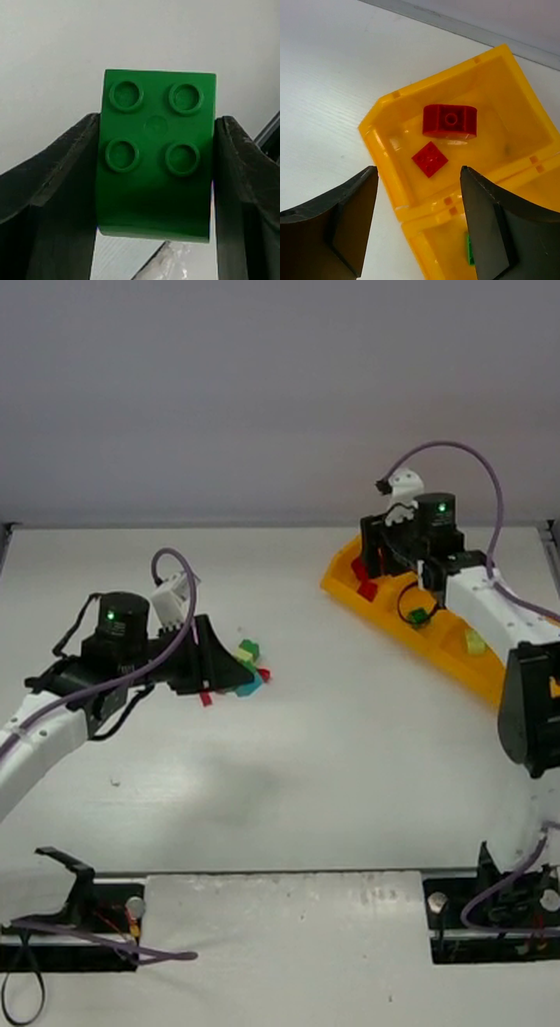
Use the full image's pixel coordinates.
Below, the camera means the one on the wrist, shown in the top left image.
Grasp planning: width of the dark green brick seen at column 156, row 165? (Unit: centimetres)

Roughly 3.1 cm.

Along the viewing direction, how far away is the dark green brick seen at column 156, row 165? (Unit: centimetres)

Roughly 12.7 cm.

Along whichever side is longest, how long is the dark green brick seen at column 156, row 165? (Unit: centimetres)

Roughly 4.5 cm.

